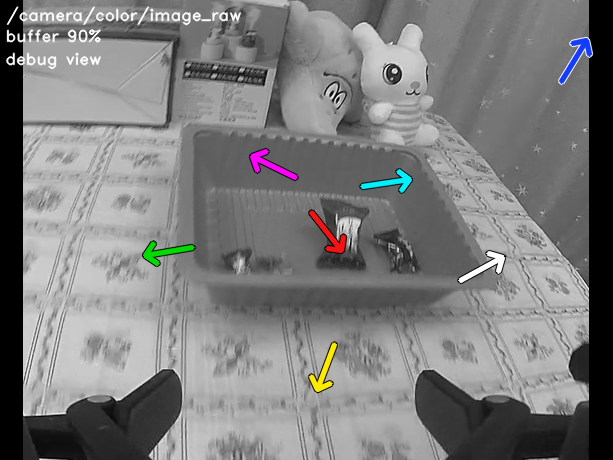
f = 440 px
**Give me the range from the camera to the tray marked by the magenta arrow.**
18.2 inches.

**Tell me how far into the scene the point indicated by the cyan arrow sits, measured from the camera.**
19.7 inches.

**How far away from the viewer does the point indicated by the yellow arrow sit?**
12.5 inches.

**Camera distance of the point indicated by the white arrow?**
20.0 inches.

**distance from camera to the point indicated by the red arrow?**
16.3 inches.

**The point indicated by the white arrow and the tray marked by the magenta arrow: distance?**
12.7 inches.

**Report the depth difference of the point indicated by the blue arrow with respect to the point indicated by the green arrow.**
13.9 inches.

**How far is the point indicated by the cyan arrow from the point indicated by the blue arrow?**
25.0 inches.

